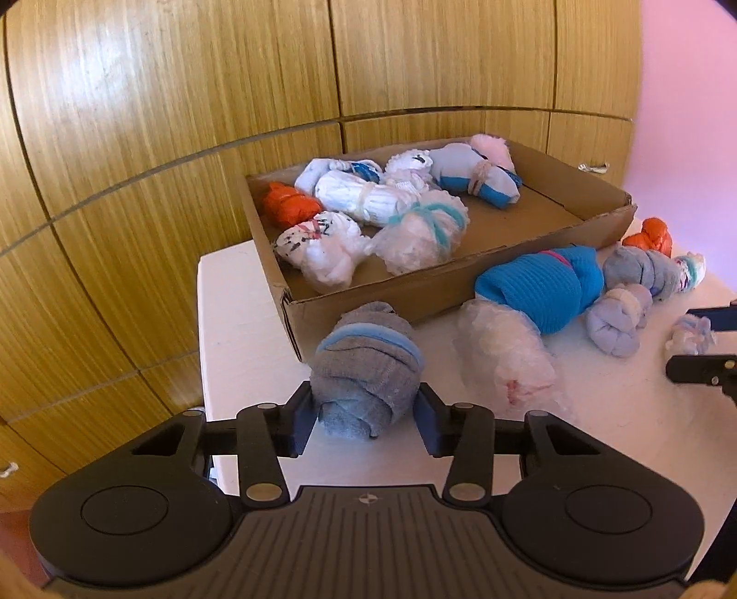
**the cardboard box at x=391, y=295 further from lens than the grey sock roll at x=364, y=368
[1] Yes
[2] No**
1

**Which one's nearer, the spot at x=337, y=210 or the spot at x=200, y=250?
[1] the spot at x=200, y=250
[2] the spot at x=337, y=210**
2

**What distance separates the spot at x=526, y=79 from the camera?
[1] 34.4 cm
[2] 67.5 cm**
1

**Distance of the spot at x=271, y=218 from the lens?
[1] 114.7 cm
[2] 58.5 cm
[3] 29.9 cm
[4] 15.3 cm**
3

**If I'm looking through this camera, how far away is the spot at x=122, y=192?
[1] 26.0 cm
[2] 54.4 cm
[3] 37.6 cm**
1

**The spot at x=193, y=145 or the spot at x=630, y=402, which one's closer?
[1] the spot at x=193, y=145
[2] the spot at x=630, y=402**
2

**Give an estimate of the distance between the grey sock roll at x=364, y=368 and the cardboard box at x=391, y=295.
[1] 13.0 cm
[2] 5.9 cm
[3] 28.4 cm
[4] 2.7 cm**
2

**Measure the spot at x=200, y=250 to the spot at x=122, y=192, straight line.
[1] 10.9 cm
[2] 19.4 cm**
1

